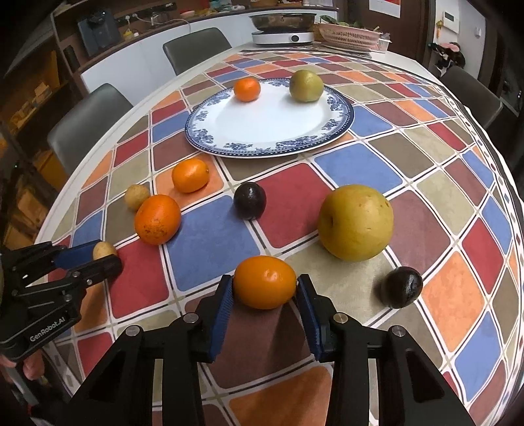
[request] Once the picture is rotated 180 degrees, which would have the larger top-origin y pixel value, the green fruit at pixel [306, 86] or the big yellow fruit at pixel [355, 216]?
[reply] The green fruit
[request] Reading the picture downward from its upper edge, which comes last, the orange at pixel [264, 281] or the green fruit at pixel [306, 86]?
[reply] The orange
[request] Which would be the incorrect pick if the instruction was 'take the one on the left in this view', the big yellow fruit at pixel [355, 216] or the orange at pixel [264, 281]?
[reply] The big yellow fruit
[request] Does a tool sliding straight from the orange at pixel [264, 281] to the big yellow fruit at pixel [355, 216] move toward the image's right edge?
[reply] Yes
[request] If a depth image from this camera shows near things brighter, would the green fruit at pixel [306, 86] appear darker than the orange at pixel [264, 281]?
[reply] Yes
